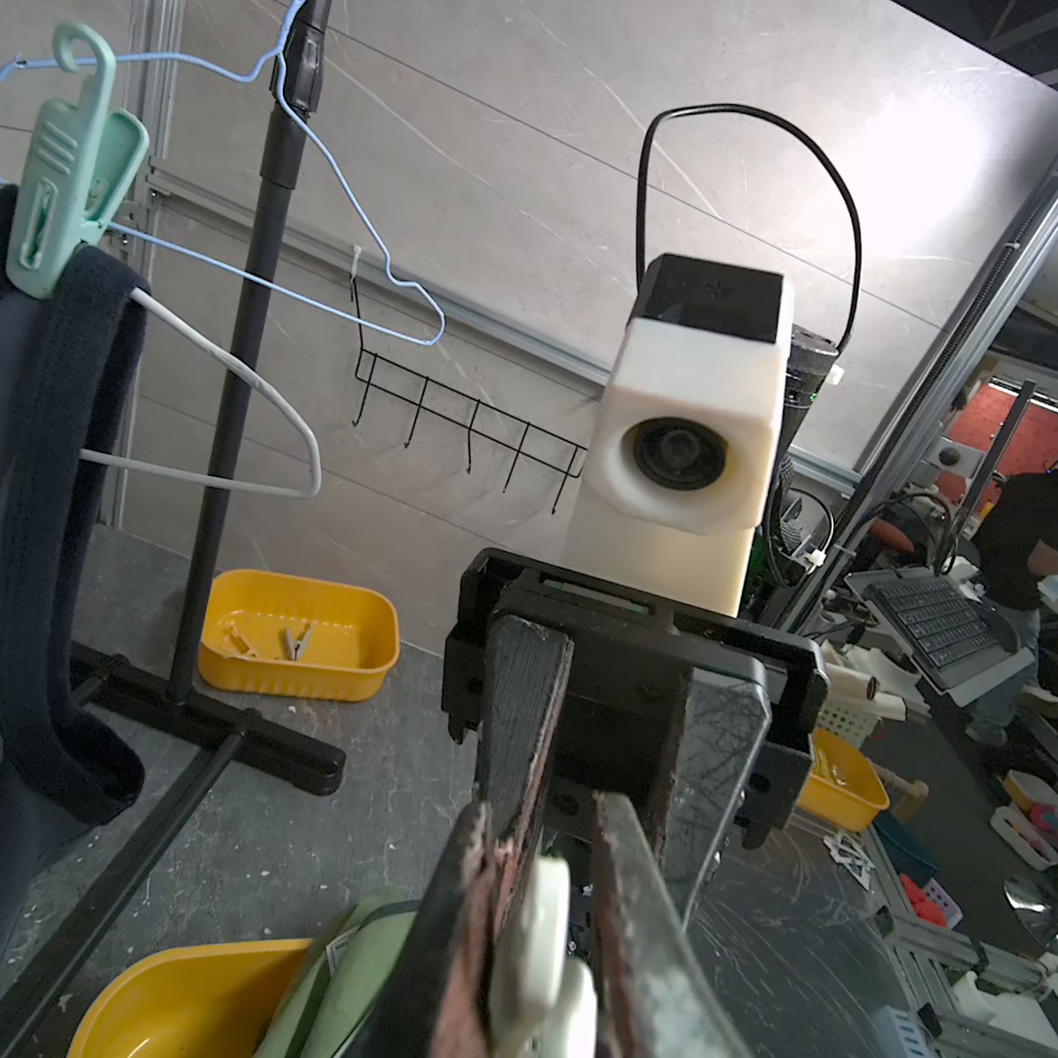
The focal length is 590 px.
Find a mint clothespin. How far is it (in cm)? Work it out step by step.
Pixel: (85, 145)
Opposite edges: (59, 276), (110, 47)
Span in pixels = sqrt((110 - 59)^2 + (276 - 47)^2) = 235 px
Physical span ≈ 6.4 cm
Depth = focal length * physical span / span in pixels = 590 * 6.4 / 235 = 16.1 cm
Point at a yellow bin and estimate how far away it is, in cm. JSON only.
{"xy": [261, 607], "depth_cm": 83.3}
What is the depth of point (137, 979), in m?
0.42
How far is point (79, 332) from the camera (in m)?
0.19
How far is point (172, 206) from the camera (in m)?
0.75
